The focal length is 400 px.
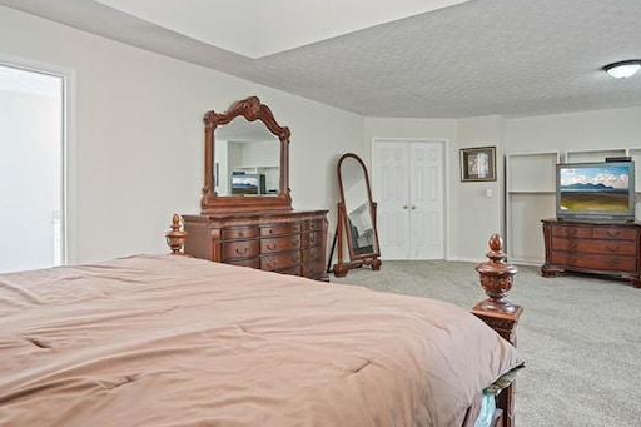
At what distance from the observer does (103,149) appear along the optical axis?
3.11 meters

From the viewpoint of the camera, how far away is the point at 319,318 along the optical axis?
115cm

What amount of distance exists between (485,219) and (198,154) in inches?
186

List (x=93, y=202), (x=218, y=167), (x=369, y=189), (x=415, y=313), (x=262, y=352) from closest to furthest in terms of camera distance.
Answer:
(x=262, y=352)
(x=415, y=313)
(x=93, y=202)
(x=218, y=167)
(x=369, y=189)

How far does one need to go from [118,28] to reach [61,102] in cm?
68

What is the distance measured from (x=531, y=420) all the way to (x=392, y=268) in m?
3.97

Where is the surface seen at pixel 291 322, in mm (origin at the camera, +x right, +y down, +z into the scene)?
(-81, 296, 1121)

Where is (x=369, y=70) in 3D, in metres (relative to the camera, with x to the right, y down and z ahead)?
(0.50, -1.46, 4.05)

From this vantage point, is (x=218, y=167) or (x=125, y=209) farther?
(x=218, y=167)

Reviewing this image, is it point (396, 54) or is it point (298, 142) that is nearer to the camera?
point (396, 54)

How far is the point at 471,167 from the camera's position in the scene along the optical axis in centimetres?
667

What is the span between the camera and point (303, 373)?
2.67 feet

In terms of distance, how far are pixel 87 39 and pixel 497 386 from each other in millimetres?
3417

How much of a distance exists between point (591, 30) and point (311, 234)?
3.22 m

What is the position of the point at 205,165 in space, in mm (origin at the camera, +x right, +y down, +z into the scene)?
(-1128, -472, 3941)

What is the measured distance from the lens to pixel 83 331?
3.51 ft

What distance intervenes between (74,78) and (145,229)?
4.25ft

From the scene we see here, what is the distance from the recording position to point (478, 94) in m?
5.02

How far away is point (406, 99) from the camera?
533cm

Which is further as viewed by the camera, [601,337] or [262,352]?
[601,337]

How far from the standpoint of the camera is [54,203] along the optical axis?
503 cm

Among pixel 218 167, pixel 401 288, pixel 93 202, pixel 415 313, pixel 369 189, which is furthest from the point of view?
pixel 369 189

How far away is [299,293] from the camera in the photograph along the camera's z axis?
1450 mm
